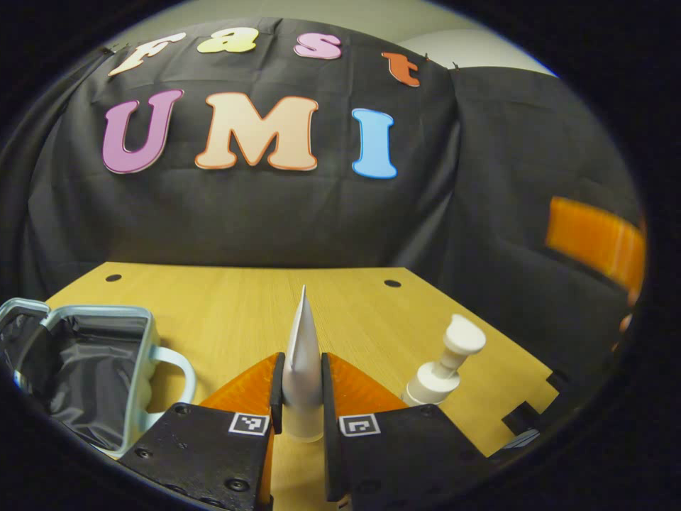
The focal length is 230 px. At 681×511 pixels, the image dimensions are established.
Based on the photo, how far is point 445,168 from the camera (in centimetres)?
81.5

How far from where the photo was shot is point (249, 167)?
0.545 metres

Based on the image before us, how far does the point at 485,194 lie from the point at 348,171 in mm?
566

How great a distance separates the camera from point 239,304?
1.415 feet

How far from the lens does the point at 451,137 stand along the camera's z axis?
78.2 cm

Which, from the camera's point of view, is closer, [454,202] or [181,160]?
[181,160]

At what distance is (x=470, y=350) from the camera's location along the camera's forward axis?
149 mm

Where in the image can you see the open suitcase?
[86,370]

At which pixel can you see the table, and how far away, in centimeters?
(250,304), 43.8 centimeters

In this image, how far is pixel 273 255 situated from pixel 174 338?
413mm

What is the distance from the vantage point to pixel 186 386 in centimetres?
15.9

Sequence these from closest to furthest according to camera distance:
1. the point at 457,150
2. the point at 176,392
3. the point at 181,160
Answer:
the point at 176,392, the point at 181,160, the point at 457,150

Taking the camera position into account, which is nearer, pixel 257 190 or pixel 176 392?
pixel 176 392

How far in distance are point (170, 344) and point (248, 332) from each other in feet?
0.462

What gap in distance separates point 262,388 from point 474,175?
1.019 meters

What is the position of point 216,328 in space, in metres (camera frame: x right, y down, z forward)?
(-0.214, 0.147, 0.337)

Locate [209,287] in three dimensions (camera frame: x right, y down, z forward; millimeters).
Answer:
(-311, 88, 473)

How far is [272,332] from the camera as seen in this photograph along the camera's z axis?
14.17 inches

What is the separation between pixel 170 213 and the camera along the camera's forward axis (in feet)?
1.649
